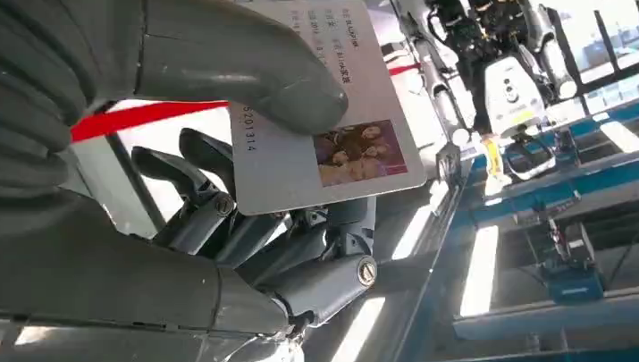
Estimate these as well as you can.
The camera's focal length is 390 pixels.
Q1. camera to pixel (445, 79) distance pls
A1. 2028mm or so.

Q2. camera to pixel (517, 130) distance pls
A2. 1970mm or so.

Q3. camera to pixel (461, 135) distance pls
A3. 2023mm or so.

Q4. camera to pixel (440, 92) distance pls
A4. 2032mm or so.

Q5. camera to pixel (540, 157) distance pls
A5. 2026mm or so.

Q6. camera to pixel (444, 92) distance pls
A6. 2026mm or so.

